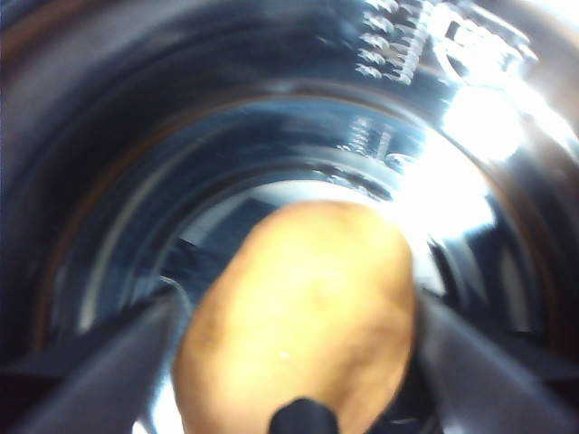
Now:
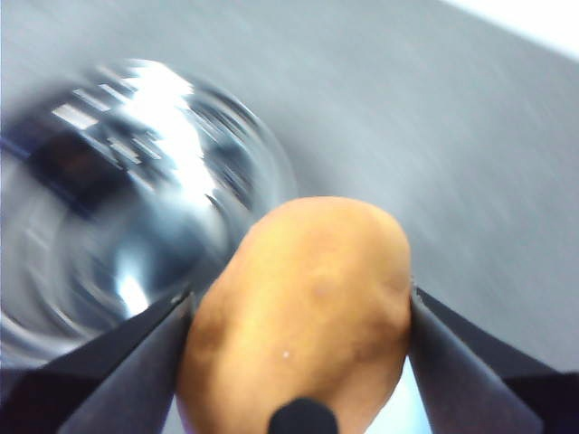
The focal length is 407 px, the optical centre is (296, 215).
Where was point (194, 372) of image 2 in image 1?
on the gripper
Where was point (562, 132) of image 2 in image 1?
out of view
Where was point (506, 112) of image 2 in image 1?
out of view
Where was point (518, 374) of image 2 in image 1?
on the gripper
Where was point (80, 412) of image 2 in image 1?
on the gripper
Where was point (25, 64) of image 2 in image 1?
out of view
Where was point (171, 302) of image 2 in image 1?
on the gripper
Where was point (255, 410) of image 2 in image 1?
moved
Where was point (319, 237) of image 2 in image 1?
moved
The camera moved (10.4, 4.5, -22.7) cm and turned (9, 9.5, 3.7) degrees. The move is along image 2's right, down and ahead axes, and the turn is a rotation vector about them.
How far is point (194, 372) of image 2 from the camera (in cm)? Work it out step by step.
In image 1: it moves with the camera, so can't triangulate
Depth by eye ~ 9.8 cm
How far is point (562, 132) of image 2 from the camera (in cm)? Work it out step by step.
In image 1: out of view, so can't triangulate
Depth by eye ~ 49.4 cm
